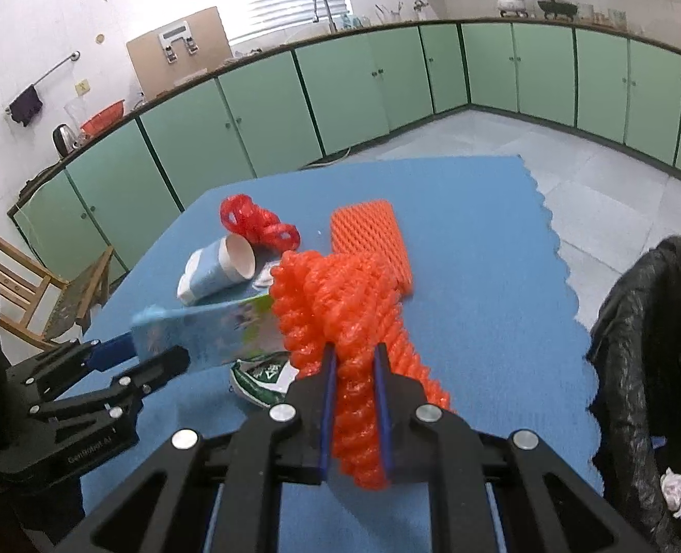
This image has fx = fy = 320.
Query: Along the viewing direction, how far away is point column 290, row 114? Round it. Reply in plain English.
Result: The depth is 1.5 meters.
Query: How much more remote from the camera is point column 262, row 127 than point column 99, row 207? Round it. Reply in plain English.
Result: Point column 262, row 127 is 0.3 meters farther back.
Query: Of the two, point column 180, row 141 and point column 253, row 159, which is closest to the camera? Reply in plain English.
Result: Should be point column 180, row 141.
Query: camera to point column 348, row 331 distance pls
Round it. Reply in plain English.
Result: 0.1 meters from the camera.
Query: What distance separates point column 273, row 242 from the camera? Round it. Reply in plain English.
Result: Maybe 0.3 meters.
Query: Distance, point column 348, row 331 to point column 253, row 159? Round it. Reply in plain English.
Result: That's roughly 1.6 meters.
Query: Can you estimate how far point column 99, row 207 is from point column 290, row 114? Round it. Reply in plain English.
Result: About 1.1 meters.
